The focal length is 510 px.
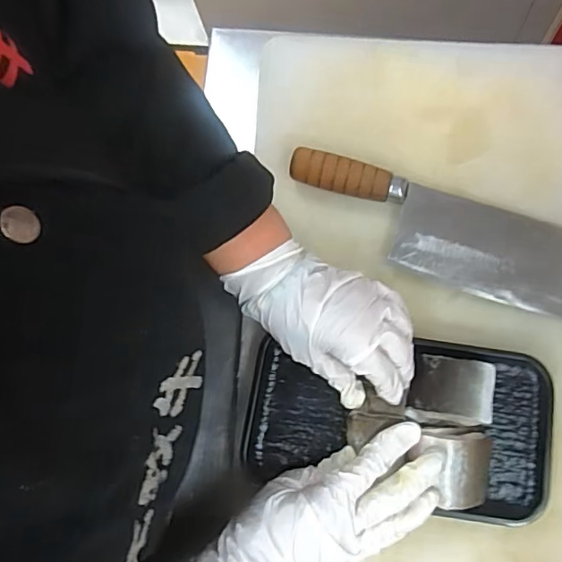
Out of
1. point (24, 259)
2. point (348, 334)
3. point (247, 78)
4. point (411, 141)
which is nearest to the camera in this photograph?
point (24, 259)

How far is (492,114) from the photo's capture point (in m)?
0.458

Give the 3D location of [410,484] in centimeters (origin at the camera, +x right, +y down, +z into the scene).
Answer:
(9.4, 14.5, 36.2)

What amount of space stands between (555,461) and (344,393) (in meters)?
0.190

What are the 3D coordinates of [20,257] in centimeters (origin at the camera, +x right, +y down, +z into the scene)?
(-8.5, -0.9, 19.2)

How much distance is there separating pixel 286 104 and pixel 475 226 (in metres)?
0.221

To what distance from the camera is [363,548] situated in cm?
37.0

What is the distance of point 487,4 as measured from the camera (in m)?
1.106

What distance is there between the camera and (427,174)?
0.466 metres

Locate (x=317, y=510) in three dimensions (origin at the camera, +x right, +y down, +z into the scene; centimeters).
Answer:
(2.7, 15.5, 35.4)

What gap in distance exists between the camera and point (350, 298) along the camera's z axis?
0.373m

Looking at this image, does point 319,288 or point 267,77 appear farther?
point 267,77

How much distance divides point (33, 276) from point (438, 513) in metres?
0.327

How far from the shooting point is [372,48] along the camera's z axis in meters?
0.502

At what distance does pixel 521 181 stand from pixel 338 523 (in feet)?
1.086

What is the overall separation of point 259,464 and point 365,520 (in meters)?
0.095

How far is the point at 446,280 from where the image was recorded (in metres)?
0.437

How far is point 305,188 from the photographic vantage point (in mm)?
481

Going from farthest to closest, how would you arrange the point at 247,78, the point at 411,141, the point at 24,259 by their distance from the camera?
the point at 247,78 > the point at 411,141 > the point at 24,259

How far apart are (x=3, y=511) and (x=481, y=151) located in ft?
1.427

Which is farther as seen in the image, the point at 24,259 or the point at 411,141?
the point at 411,141

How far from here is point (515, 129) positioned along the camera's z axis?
1.480 feet
